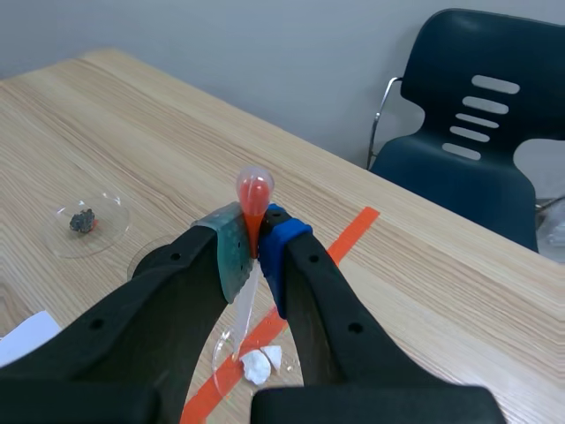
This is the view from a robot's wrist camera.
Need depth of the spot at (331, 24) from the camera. about 899 mm
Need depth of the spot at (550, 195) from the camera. about 1189 mm
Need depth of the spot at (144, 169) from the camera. about 462 mm
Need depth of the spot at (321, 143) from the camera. about 1188 mm
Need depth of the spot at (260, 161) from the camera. about 489 mm
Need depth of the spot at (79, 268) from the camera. about 352 mm
